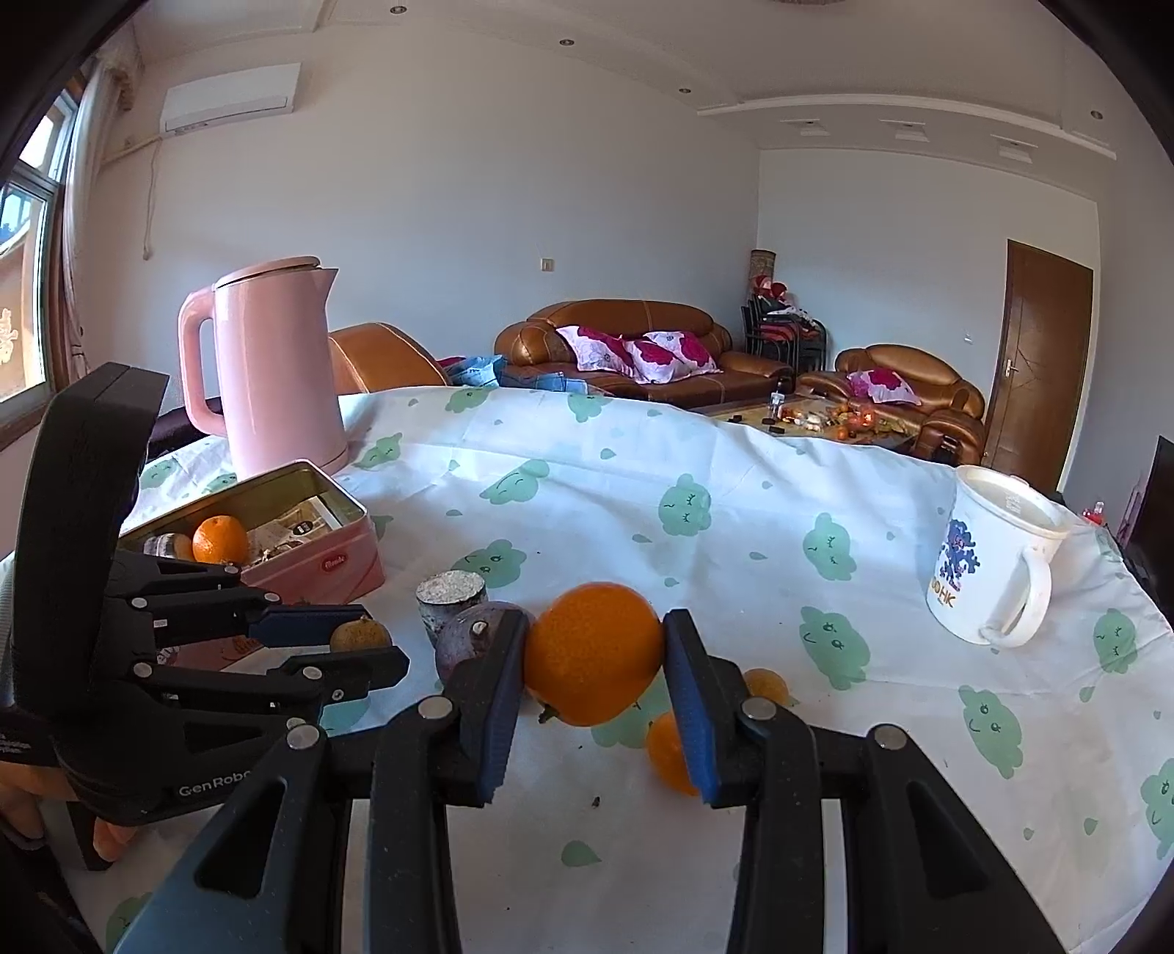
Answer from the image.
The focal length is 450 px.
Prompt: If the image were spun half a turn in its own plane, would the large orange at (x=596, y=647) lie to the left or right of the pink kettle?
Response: left

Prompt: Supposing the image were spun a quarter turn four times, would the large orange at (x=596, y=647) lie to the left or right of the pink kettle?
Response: right

